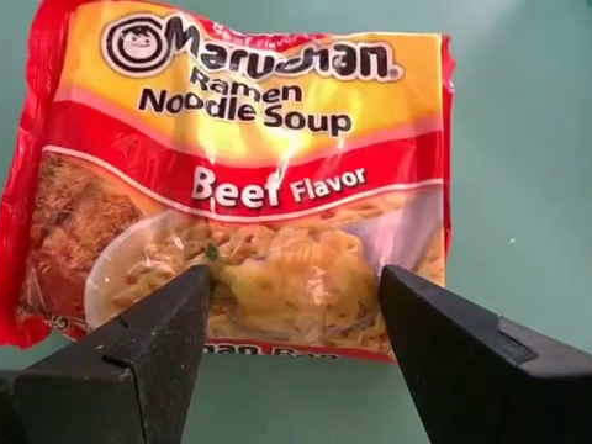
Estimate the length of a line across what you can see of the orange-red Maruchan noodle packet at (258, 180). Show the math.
Real size ≈ 12.5 cm
Opposite edges: (12, 171), (448, 187)
Size in pixels = √((448 − 12)² + (187 − 171)²) = 436 px
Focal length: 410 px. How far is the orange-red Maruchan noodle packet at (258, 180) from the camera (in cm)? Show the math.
Depth = focal length × real size / size in pixels = 410 × 12.5 / 436 = 11.8 cm
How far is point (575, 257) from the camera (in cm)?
14.5
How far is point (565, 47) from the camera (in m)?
0.177
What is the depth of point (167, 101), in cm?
12.0
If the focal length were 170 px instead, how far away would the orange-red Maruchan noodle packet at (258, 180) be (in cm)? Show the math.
Depth = focal length × real size / size in pixels = 170 × 12.5 / 436 = 4.9 cm
